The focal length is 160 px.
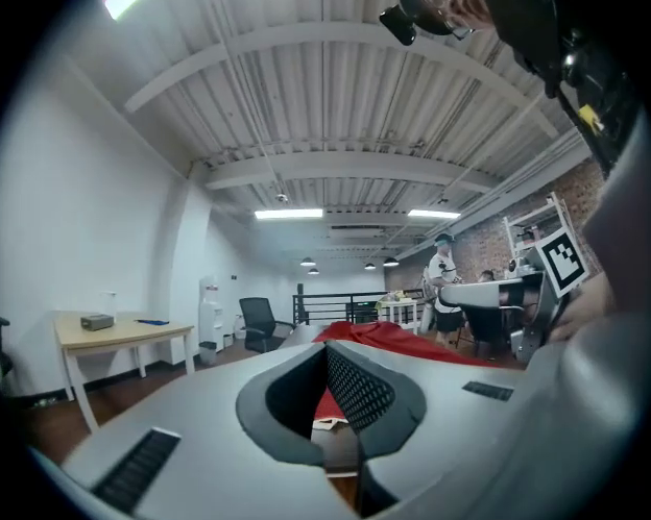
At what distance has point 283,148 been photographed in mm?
1887

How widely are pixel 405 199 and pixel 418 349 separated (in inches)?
134.70

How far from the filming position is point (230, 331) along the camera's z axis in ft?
9.577

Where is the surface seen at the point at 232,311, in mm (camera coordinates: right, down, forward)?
(-2053, 1125, 3096)

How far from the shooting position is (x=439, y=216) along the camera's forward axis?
2.602 metres

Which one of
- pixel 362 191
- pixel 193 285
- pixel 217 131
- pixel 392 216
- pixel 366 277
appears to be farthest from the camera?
pixel 366 277

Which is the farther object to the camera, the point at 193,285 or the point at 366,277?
the point at 366,277

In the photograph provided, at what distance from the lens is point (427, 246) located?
468.3 centimetres

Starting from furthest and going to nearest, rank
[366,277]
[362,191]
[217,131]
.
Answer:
[366,277] > [362,191] > [217,131]

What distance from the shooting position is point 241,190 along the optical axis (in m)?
2.706

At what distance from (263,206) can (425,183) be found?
3.449 meters

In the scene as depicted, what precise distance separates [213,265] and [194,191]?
1.367 m

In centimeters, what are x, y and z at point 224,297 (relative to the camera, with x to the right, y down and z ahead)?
(-207.3, 77.4, 289.4)

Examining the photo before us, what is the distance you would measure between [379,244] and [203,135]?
16.505 ft

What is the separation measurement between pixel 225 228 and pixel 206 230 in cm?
89.1

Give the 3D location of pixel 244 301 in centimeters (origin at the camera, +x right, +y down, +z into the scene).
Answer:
(-97.7, 50.5, 175.7)

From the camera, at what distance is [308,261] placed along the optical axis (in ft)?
16.629

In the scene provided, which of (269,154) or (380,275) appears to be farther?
(380,275)

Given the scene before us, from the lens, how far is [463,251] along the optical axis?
10.630ft

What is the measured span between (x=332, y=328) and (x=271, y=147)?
2.323 meters

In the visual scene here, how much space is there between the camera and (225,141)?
1.612 metres

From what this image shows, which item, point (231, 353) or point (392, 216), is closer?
point (231, 353)

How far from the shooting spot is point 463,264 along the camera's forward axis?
3242 millimetres
